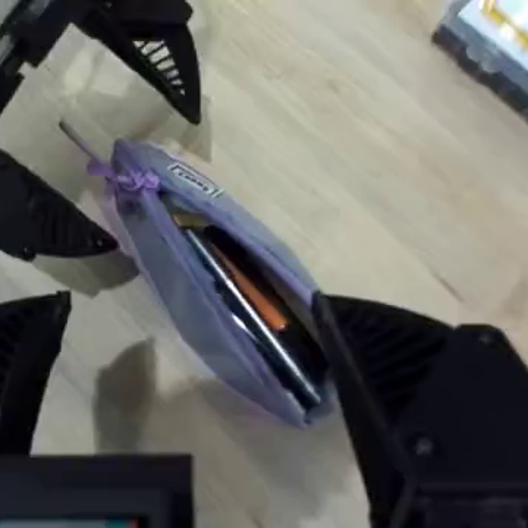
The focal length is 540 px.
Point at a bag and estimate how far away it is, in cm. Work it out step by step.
Location: (160, 192)
Endpoints: (118, 141), (328, 412)
Apparent size = sqrt((328 - 118)**2 + (412 - 141)**2) = 343 px
Physical size ~ 22.0 cm
Distance = focal length * physical size / apparent size = 540 * 22.0 / 343 = 34.6 cm
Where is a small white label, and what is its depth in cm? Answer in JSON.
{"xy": [181, 169], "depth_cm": 33.8}
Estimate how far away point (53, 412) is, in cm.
38.5
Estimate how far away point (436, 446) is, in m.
0.108
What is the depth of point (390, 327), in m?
0.151
